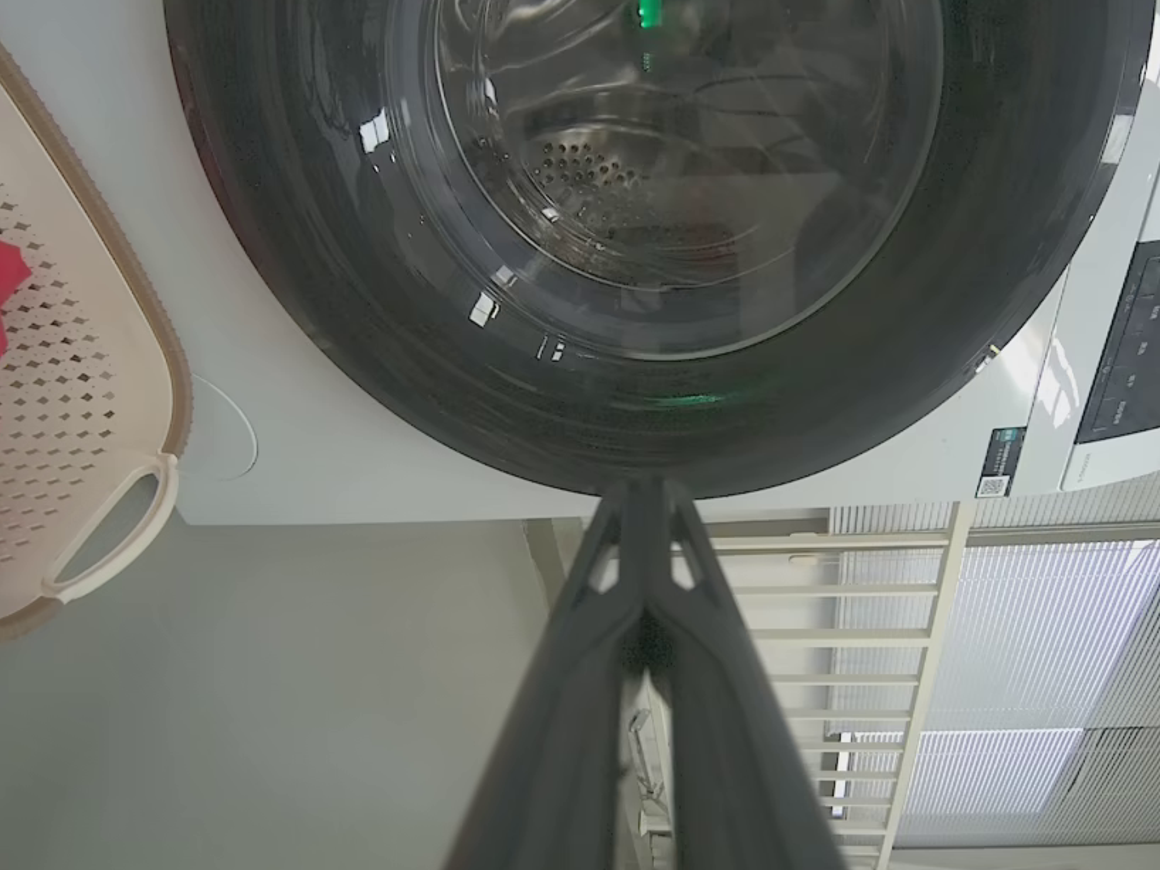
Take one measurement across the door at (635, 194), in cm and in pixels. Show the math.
Physical span ≈ 46.1 cm
Edge pixels: (216, 194), (1102, 194)
Span in the image = 1102 - 216 = 886 px
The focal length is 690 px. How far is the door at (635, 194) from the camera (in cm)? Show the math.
Distance from the camera = focal length · physical span / span in the image = 690 · 46.1 / 886 = 35.9 cm
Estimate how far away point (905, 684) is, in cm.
165.6
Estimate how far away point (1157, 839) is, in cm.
214.1
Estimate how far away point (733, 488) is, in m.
0.452
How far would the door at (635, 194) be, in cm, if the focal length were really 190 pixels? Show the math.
Distance from the camera = focal length · physical span / span in the image = 190 · 46.1 / 886 = 9.9 cm
